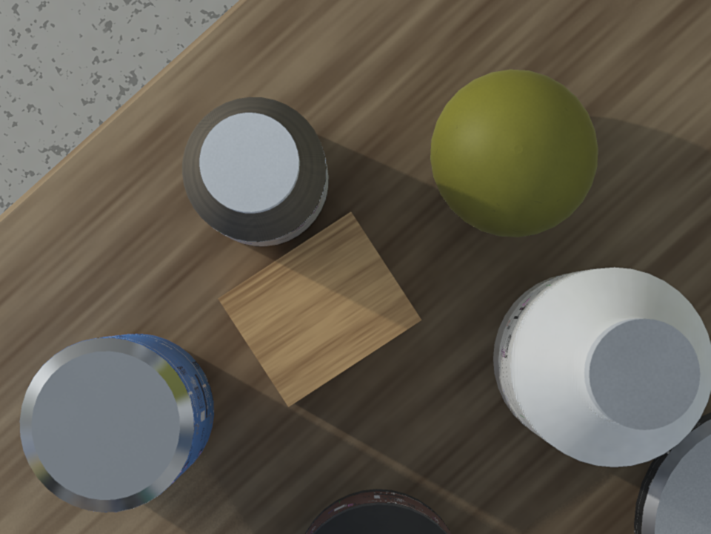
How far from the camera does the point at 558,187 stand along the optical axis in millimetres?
974

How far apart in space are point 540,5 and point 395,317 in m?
0.130

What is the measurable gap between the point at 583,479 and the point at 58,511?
183 millimetres

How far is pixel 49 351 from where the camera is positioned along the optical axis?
102.3cm

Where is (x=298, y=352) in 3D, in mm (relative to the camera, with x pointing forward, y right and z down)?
(974, -19, 28)

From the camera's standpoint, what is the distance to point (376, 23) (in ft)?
3.362

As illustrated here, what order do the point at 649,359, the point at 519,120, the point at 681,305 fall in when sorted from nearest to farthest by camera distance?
the point at 649,359, the point at 681,305, the point at 519,120

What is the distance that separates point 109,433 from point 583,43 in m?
0.242

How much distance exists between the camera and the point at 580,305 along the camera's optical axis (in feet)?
2.833

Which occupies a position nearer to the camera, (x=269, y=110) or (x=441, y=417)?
(x=269, y=110)

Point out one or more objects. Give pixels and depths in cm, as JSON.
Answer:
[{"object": "can", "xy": [115, 420], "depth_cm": 88.9}]

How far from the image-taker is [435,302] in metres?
1.023

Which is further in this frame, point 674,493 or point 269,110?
point 674,493

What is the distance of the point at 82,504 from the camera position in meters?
0.891

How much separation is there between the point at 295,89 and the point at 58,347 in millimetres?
122

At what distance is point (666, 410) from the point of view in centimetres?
79.2

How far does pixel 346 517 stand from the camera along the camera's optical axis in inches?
36.97

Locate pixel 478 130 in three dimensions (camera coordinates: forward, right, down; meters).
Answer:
(0.971, 0.041, -0.045)
